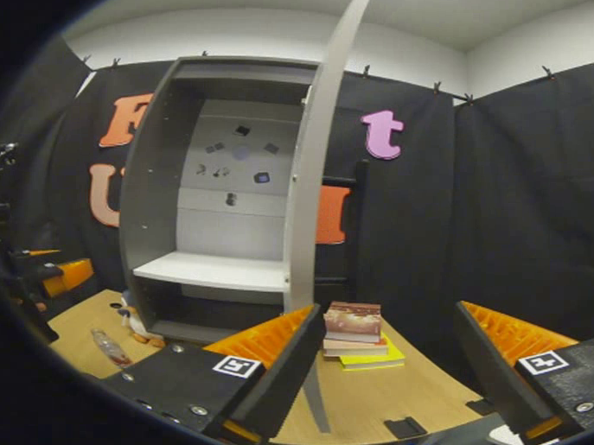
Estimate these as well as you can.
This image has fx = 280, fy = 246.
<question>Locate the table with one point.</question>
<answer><384, 395></answer>
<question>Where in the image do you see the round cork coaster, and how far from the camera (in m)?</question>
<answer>not in view</answer>
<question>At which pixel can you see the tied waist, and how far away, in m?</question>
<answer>can't see any tied waist</answer>
